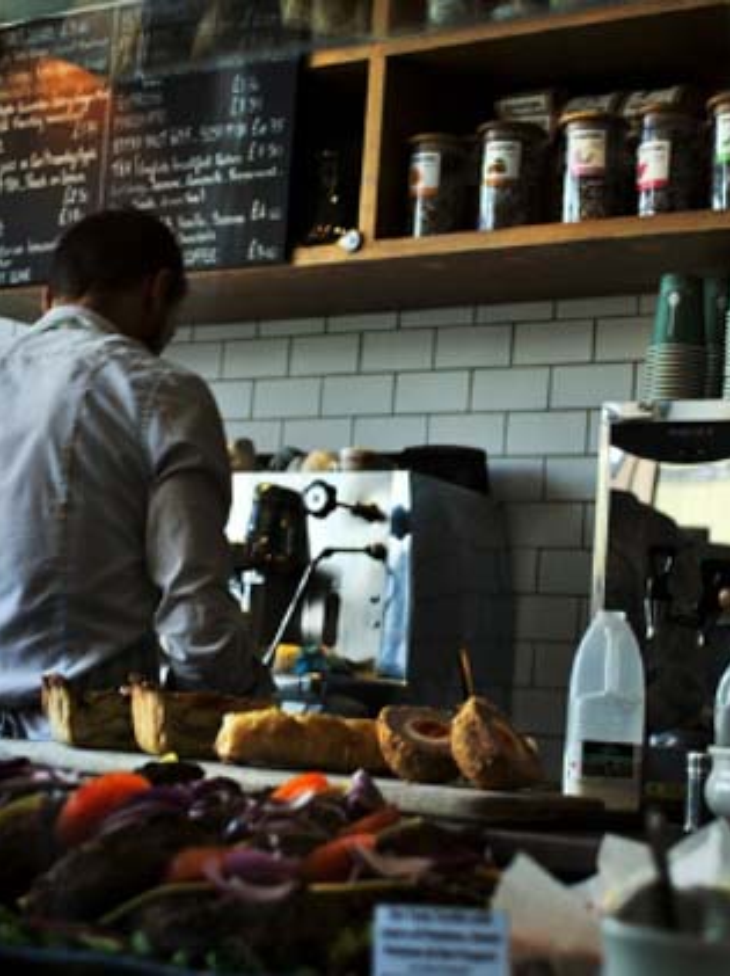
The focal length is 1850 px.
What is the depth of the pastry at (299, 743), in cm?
213.7
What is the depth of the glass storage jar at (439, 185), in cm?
454.3
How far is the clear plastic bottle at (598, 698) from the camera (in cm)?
209.8
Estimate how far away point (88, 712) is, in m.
2.318
